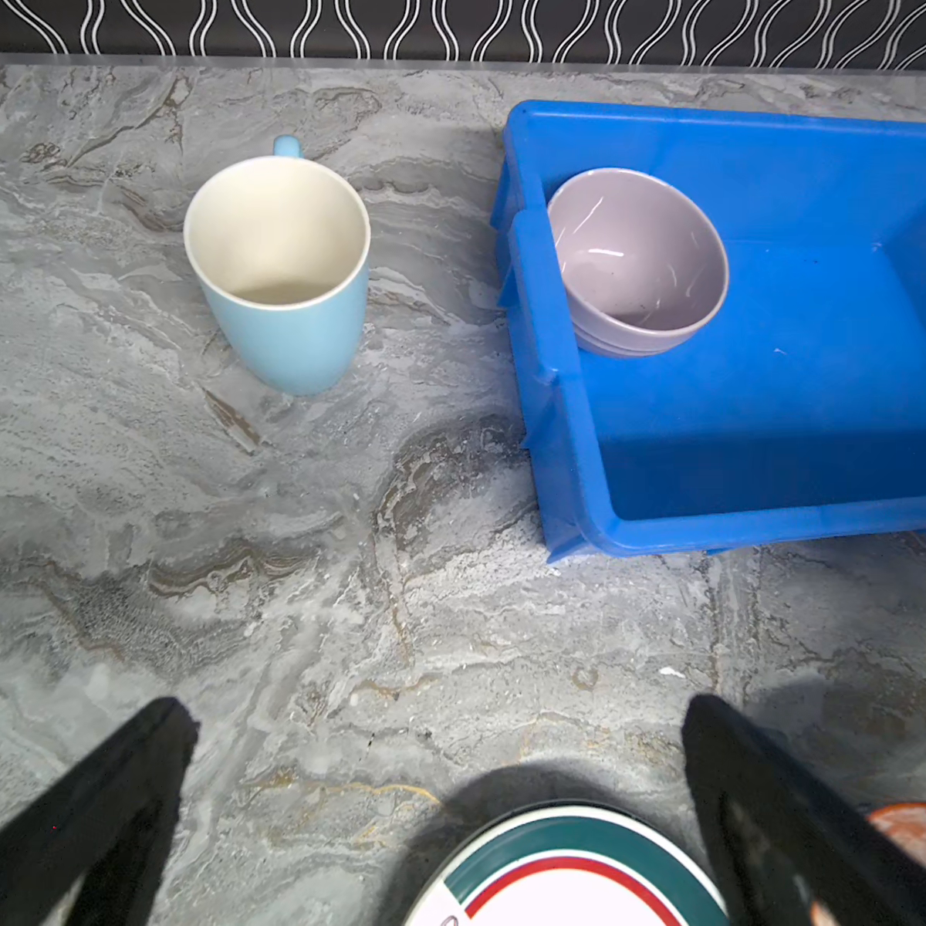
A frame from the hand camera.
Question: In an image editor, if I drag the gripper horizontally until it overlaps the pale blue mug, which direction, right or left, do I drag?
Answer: Left

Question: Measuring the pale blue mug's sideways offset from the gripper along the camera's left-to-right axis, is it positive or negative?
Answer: Negative

